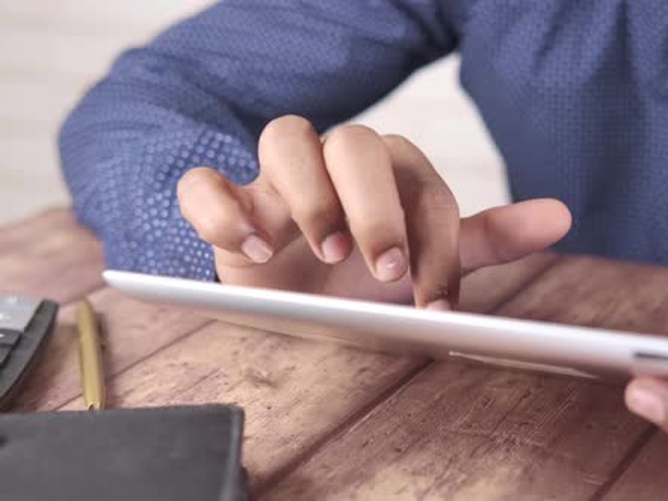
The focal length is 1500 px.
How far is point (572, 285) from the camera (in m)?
0.640
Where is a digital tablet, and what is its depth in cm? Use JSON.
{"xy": [484, 337], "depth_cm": 45.1}
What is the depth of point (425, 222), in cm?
55.2
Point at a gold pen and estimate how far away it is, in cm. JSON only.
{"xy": [91, 358], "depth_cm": 56.0}
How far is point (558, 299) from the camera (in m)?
0.626
